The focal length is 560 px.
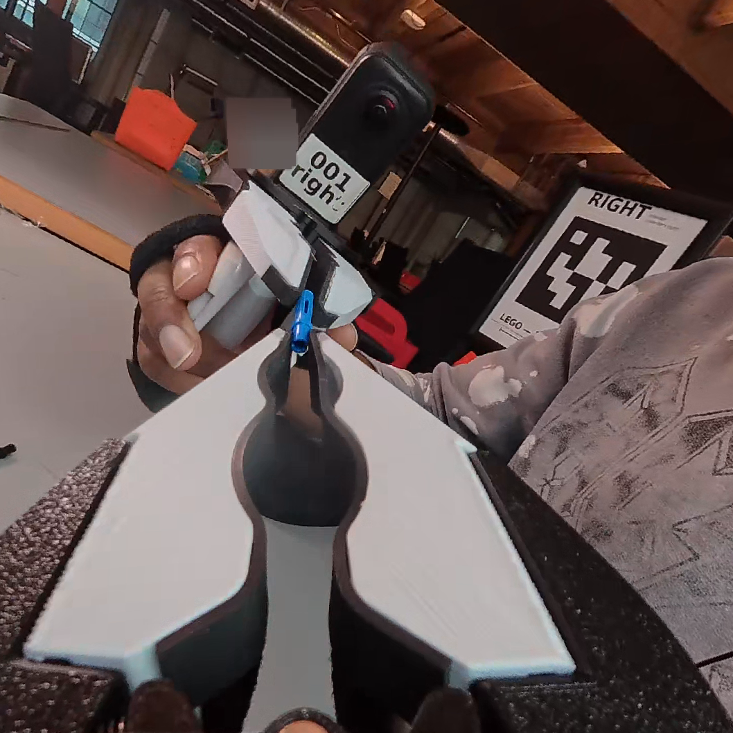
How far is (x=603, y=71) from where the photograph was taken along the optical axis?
413.4 centimetres

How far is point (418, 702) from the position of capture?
6.8cm

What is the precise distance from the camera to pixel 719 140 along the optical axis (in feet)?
14.675

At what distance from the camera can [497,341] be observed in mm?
920

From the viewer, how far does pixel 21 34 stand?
14.350 feet

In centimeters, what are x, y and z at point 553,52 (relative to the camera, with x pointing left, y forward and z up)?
(-119.4, 402.0, 206.1)

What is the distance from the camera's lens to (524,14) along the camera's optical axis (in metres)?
3.889

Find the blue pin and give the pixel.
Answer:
[302, 319]

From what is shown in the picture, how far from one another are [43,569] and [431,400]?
42.8 centimetres

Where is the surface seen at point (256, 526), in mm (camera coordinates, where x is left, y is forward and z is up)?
(16, 78, -24)

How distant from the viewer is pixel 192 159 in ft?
9.893

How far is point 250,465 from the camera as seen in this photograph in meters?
0.097

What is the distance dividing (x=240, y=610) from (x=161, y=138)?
2980mm
